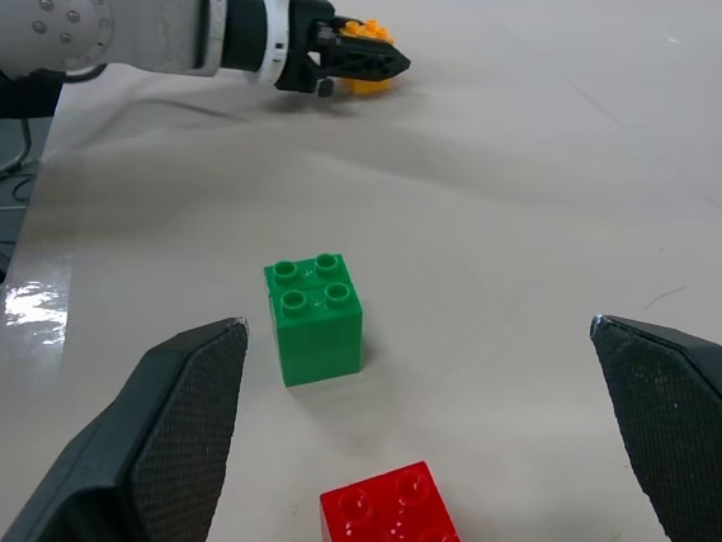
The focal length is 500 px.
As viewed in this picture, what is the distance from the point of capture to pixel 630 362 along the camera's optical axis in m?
0.09

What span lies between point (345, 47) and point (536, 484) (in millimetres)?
279

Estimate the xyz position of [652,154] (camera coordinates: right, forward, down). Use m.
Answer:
(0.194, 0.328, -0.078)

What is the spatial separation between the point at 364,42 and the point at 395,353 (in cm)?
22.5

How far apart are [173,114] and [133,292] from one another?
0.16 meters

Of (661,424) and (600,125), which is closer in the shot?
(661,424)

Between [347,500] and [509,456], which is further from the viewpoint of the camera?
[509,456]

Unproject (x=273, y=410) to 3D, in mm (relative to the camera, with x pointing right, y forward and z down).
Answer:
(-32, 185, 51)

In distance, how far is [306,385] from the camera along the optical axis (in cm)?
19.3

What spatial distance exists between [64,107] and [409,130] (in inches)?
9.11

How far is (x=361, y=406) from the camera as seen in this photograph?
7.34 inches

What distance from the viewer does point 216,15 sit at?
29.0 cm

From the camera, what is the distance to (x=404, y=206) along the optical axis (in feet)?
0.90

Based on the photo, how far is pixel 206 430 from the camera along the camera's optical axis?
0.253ft

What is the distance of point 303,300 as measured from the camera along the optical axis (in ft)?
0.56

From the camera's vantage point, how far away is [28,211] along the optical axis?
266mm

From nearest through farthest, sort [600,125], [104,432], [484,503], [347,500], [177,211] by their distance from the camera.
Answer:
[104,432] → [347,500] → [484,503] → [177,211] → [600,125]

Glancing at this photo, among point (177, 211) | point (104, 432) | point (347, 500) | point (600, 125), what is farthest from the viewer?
point (600, 125)

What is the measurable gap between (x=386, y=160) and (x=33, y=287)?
0.20 meters

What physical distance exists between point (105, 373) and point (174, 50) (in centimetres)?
19.4

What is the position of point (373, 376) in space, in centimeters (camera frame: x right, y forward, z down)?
(0.5, 19.6, 4.1)

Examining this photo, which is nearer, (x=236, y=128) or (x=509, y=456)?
(x=509, y=456)

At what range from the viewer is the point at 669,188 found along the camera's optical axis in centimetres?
29.9
